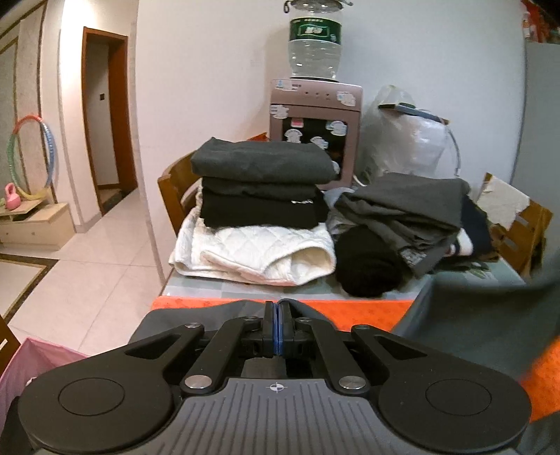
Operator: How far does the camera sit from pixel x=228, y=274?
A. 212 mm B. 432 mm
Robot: B
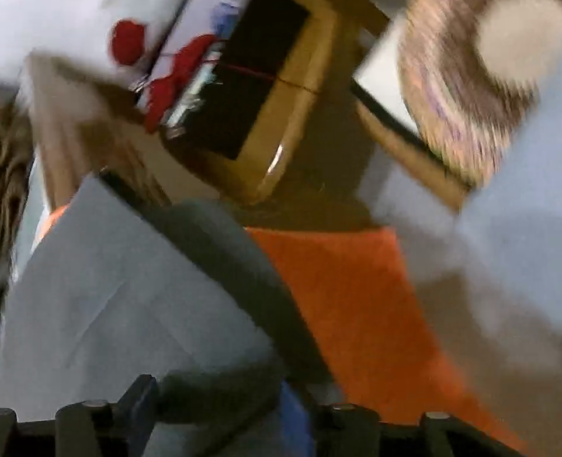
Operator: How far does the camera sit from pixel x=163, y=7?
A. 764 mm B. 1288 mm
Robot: A
